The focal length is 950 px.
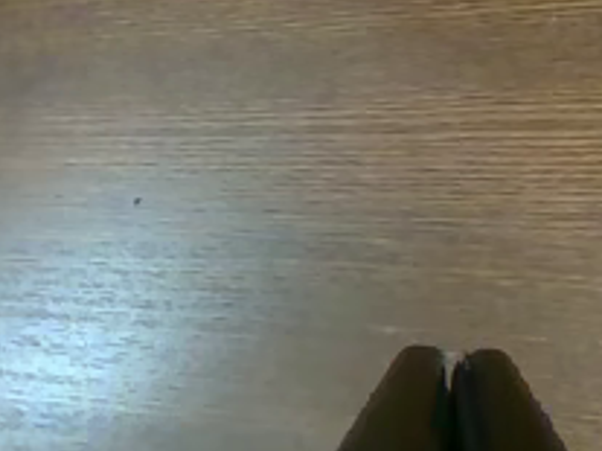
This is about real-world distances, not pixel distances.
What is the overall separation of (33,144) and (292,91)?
0.348 feet

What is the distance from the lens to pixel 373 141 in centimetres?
28.2

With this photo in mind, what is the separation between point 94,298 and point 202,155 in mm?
75

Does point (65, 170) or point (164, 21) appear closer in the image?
point (164, 21)

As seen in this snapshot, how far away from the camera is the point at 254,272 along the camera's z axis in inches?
12.52

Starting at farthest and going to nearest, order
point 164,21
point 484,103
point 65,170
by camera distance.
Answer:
point 65,170
point 164,21
point 484,103

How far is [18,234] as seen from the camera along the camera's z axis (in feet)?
1.189

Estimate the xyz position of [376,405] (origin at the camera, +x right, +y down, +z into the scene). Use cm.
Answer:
(0.7, 1.5, 8.2)

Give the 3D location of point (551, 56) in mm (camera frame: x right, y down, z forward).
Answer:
(68, -46, 247)

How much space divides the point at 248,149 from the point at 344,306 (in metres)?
0.058

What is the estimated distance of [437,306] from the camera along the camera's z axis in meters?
0.289

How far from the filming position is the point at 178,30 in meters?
0.302

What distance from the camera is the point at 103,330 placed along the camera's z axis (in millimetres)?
358

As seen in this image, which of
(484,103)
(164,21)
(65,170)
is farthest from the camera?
(65,170)

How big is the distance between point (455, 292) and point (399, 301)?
0.062 feet

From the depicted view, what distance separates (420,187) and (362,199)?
2.0 cm

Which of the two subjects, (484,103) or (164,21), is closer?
(484,103)

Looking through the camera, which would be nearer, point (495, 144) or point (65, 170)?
point (495, 144)

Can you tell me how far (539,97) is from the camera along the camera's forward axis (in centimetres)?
25.3

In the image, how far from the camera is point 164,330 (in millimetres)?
344

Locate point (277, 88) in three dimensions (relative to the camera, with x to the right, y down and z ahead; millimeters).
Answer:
(-6, -42, 292)

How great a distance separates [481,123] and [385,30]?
0.039 m

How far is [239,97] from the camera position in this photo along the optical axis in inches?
11.78
